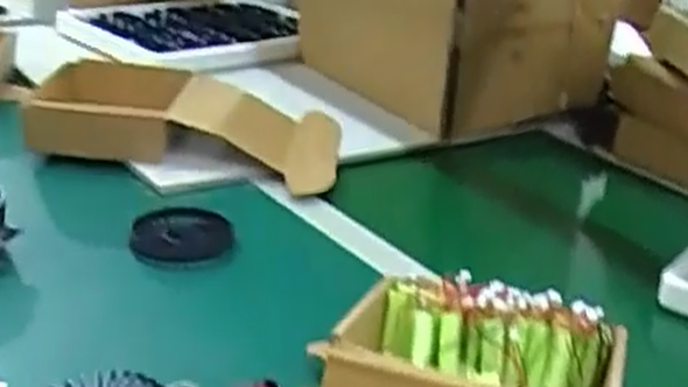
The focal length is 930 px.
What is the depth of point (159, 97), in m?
0.959
